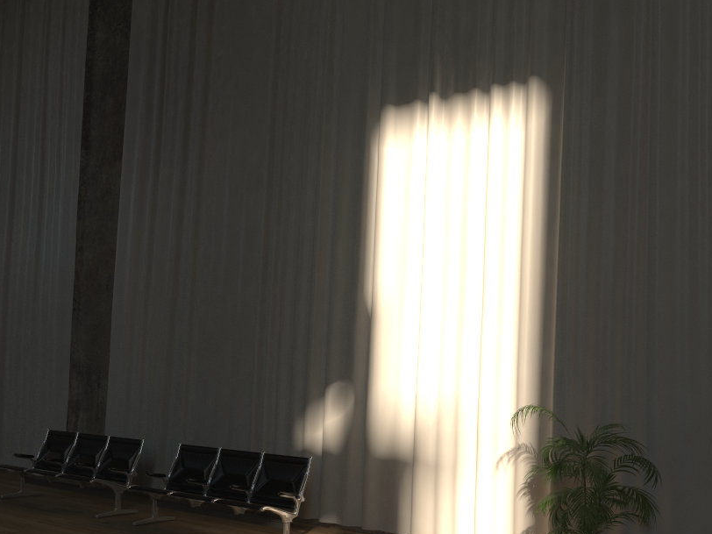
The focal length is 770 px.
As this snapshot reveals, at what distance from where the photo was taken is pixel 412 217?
7867 mm

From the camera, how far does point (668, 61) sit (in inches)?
265

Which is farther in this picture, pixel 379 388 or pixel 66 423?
pixel 66 423

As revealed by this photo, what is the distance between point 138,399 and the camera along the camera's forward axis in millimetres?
9714

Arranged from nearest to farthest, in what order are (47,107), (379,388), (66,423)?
1. (379,388)
2. (66,423)
3. (47,107)

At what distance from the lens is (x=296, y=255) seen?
28.5 feet

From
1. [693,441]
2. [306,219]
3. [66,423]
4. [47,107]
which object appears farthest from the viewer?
[47,107]

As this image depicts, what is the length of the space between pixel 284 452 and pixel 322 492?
71cm

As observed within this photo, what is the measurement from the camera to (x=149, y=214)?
33.0 ft

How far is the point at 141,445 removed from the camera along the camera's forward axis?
8.53 metres

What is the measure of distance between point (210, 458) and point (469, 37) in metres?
4.96

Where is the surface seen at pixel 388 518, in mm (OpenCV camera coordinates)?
(329, 2505, 7455)

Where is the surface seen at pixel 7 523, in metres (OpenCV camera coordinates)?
(-3.51, 2.56, 7.48)

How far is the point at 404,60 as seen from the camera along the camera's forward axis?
8246 millimetres

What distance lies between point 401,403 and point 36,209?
695 centimetres

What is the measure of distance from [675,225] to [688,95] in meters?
1.09

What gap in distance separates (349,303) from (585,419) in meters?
2.76

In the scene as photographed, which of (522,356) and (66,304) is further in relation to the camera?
(66,304)

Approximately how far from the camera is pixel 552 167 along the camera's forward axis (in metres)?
7.15

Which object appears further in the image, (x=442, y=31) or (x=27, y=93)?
(x=27, y=93)

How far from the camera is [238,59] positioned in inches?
378

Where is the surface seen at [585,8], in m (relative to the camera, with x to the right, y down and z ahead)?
(2.04, -2.27, 7.20)

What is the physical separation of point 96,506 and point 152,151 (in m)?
4.54
